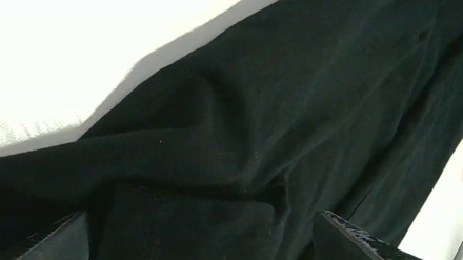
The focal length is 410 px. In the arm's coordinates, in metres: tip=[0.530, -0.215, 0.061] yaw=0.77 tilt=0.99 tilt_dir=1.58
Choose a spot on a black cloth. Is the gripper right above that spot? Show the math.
Black cloth: pixel (335, 102)
Where the gripper would land: (192, 216)
Offset right in the picture: about 0.123 m
Offset up in the picture: about 0.035 m
Picture right, in the arm's axes = (cos(yaw), sin(yaw)) = (cos(0.77), sin(0.77)) = (0.718, 0.696)
Picture up, in the arm's axes = (-sin(yaw), cos(yaw)) = (-0.696, 0.718)
Move = offset right * picture right + offset up * picture up = 0.123 * (0.718, 0.696) + 0.035 * (-0.696, 0.718) = (0.064, 0.111) m
Goal = tip + move = (0.530, -0.215) + (0.064, 0.111) = (0.594, -0.104) m
Distance to move = sqrt(0.064^2 + 0.111^2) = 0.128 m
Lined up (within 0.02 m)? 0.128 >= 0.02, so no
